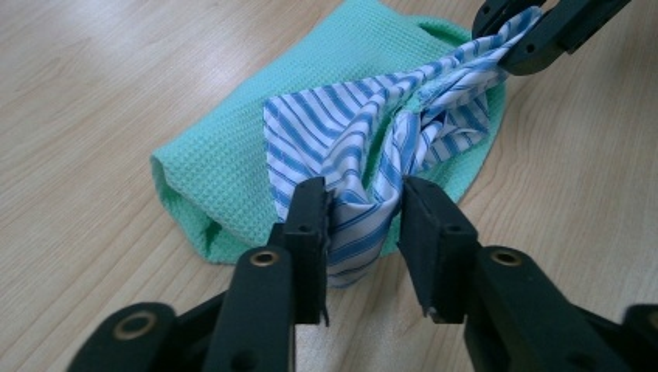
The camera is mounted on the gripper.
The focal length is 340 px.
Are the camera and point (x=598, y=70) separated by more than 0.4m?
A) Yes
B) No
B
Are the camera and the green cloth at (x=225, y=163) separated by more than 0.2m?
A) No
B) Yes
A
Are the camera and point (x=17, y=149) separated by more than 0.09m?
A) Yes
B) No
A
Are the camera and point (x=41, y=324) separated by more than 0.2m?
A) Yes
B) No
B
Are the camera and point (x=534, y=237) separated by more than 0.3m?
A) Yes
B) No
B
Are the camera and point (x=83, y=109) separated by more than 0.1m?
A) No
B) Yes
B
